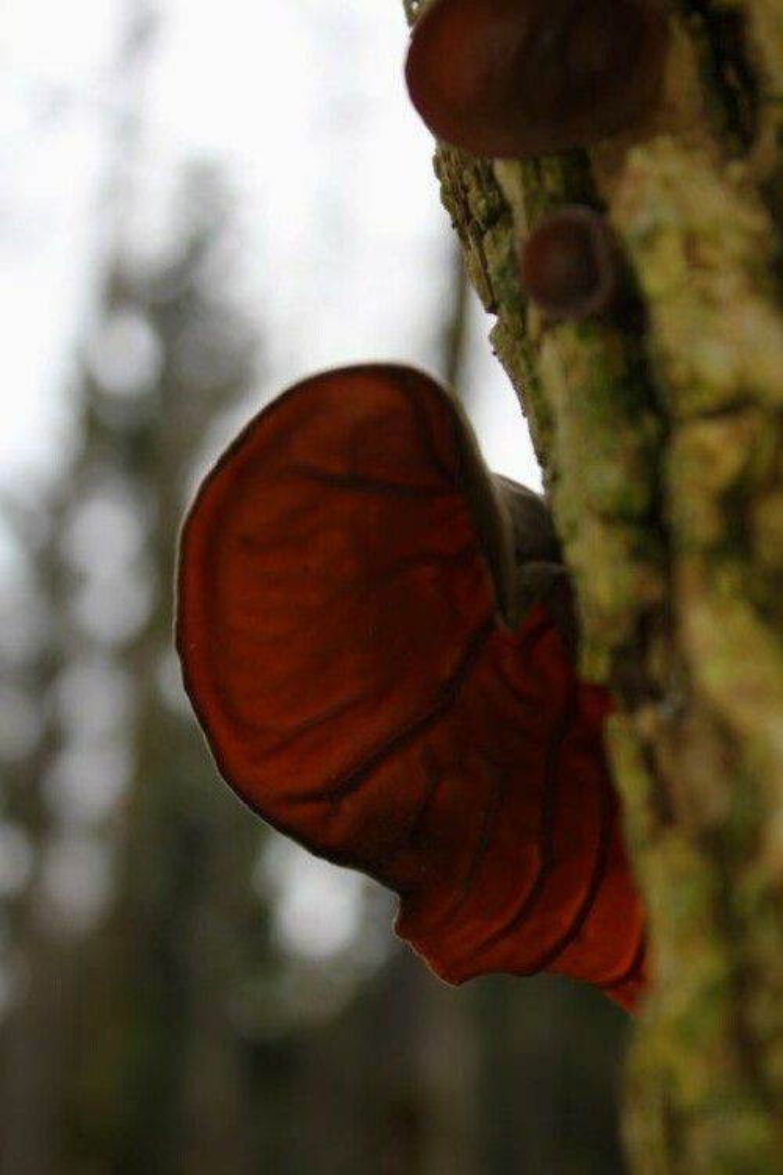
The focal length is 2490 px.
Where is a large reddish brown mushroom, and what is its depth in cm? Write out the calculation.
Location: (407, 677)
Edges: (271, 404), (628, 1006)
Size in pixels = sqrt((628 - 271)^2 + (1006 - 404)^2) = 700 px
True size ≈ 6.8 cm
Distance from the camera = focal length * true size / size in pixels = 2490 * 6.8 / 700 = 24.2 cm
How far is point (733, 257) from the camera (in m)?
0.209
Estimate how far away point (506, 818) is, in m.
0.247
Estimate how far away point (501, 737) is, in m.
0.247
